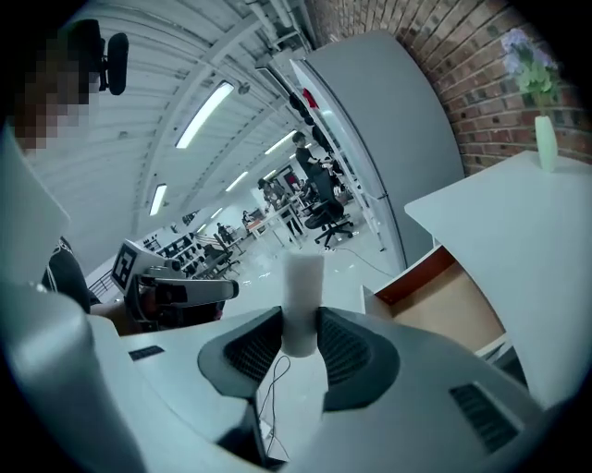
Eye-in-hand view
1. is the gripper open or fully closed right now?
partly open, around something white
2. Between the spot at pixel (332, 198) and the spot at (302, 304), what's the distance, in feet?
6.5
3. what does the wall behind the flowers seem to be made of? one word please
brick
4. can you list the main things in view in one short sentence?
there's a gripper with a white object, an open drawer, a white table with a vase of purple flowers, a big grey cabinet or panel, office chairs, desks and some people.
